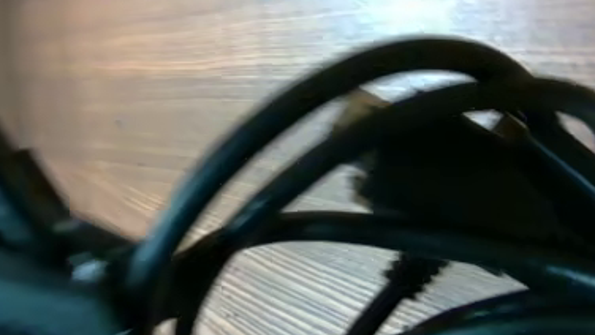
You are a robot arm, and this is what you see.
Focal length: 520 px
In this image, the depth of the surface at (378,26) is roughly 0.293 m.
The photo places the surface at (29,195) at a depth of 0.090 m.
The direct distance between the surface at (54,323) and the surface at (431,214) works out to 0.067 m.
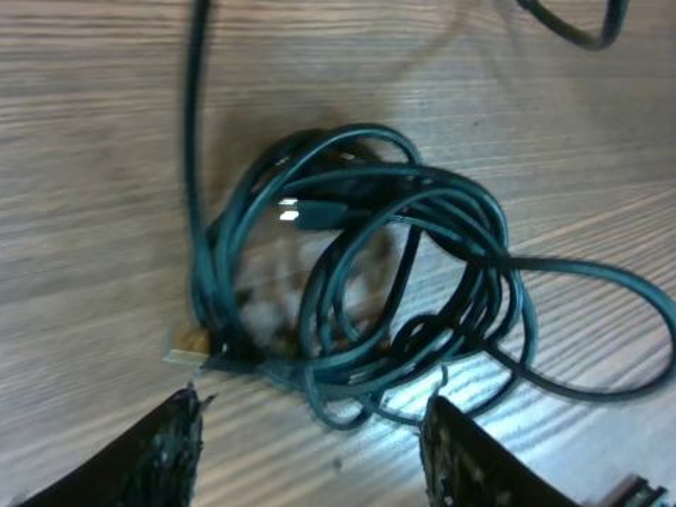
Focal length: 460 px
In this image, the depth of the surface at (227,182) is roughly 0.179 m.
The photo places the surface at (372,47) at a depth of 0.210 m.
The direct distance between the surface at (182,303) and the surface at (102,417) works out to 0.049 m.
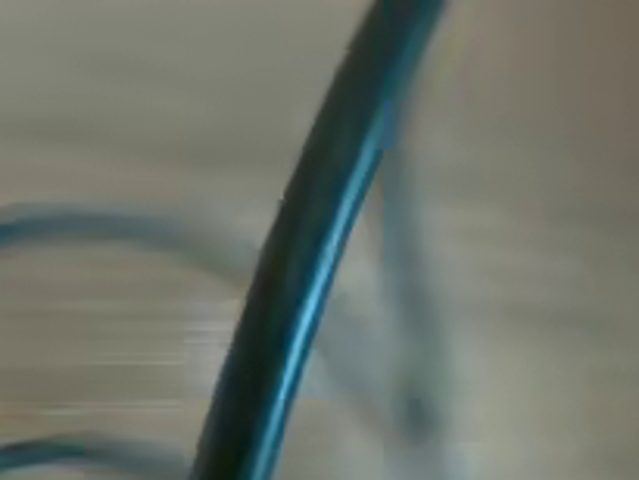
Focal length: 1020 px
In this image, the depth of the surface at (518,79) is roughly 0.406 m.
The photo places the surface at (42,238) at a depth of 0.258 m.
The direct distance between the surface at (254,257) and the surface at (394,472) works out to 0.088 m.
